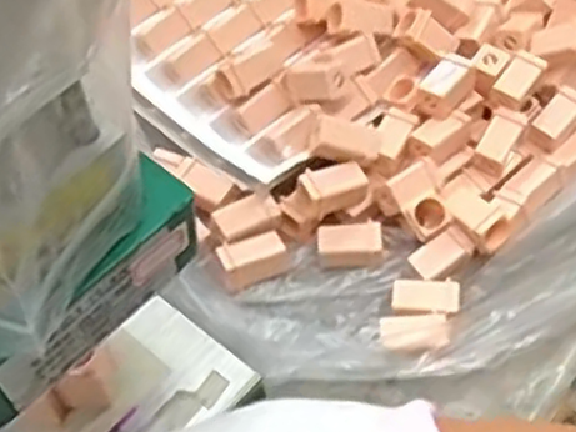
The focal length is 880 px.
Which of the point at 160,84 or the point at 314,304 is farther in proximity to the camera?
the point at 160,84

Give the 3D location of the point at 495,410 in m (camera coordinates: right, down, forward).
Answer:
(0.106, 0.100, 0.443)

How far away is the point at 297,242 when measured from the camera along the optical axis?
499 mm

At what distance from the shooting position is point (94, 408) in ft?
1.31

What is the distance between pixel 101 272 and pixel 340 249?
0.733 feet

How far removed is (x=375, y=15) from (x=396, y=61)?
0.03 metres

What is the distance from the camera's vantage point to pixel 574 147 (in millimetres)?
516

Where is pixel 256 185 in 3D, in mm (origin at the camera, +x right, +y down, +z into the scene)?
(-17, -17, 488)

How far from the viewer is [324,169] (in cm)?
48.0

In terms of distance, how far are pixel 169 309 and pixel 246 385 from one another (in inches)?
2.15

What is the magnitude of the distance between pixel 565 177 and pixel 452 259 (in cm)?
9.1

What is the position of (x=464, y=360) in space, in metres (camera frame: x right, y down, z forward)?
(0.088, 0.072, 0.432)

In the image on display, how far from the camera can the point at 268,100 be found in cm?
50.7

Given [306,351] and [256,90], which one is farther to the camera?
[256,90]

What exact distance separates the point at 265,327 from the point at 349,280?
0.05 m

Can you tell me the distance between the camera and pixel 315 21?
531 millimetres

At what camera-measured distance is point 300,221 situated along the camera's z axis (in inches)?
19.30

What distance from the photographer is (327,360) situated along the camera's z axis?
42.8cm

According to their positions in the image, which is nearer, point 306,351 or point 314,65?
point 306,351

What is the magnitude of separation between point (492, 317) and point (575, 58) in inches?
7.03

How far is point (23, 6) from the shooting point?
8.02 inches
